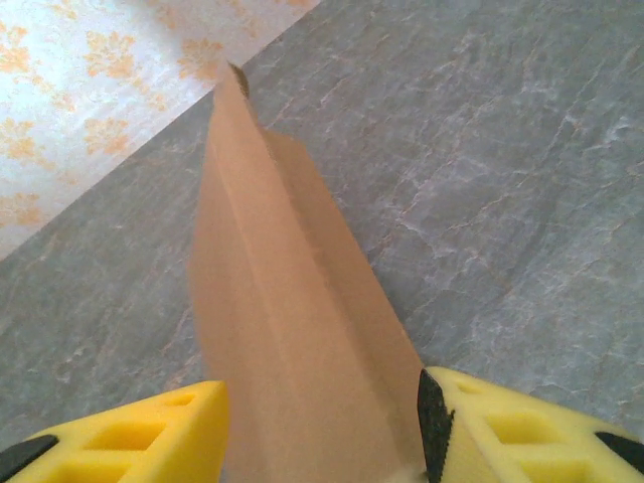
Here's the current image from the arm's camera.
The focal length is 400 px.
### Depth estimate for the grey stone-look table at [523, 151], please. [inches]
11.2 inches.

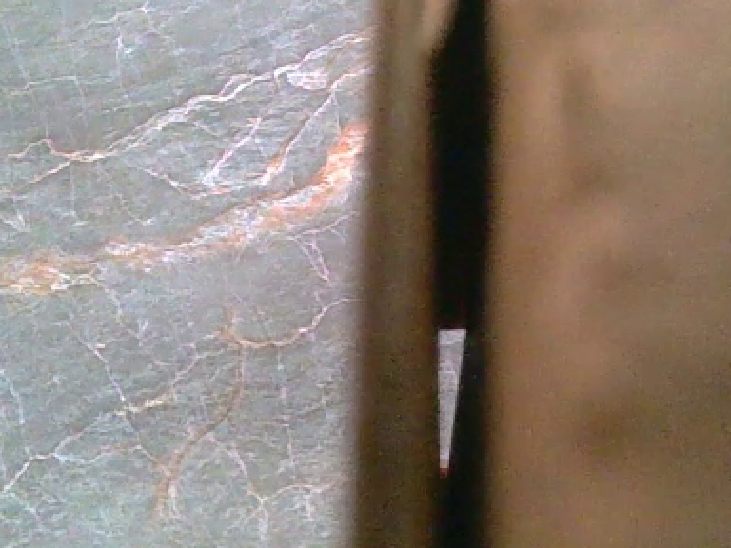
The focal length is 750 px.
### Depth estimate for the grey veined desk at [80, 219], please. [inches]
7.1 inches.

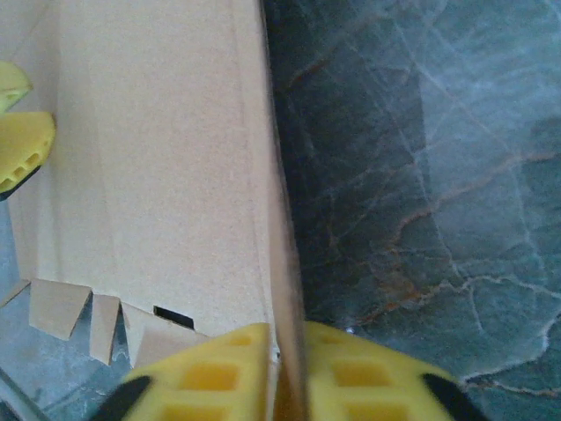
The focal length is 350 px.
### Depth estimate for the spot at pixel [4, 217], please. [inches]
14.3 inches.

